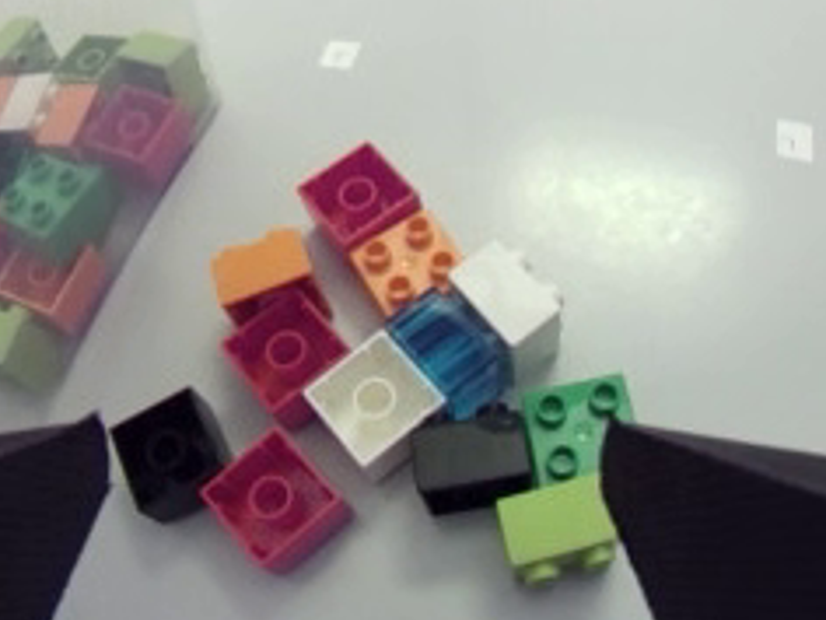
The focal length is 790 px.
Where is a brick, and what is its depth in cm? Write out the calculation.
Position in the image: (386, 380)
Edges: (337, 439), (415, 369)
Apparent span = sqrt((415 - 337)^2 + (439 - 369)^2) = 105 px
Real span ≈ 3.1 cm
Distance = focal length * real span / apparent span = 790 * 3.1 / 105 = 23.3 cm
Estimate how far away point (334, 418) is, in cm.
23.3
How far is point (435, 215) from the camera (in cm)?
28.9
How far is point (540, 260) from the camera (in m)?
0.27
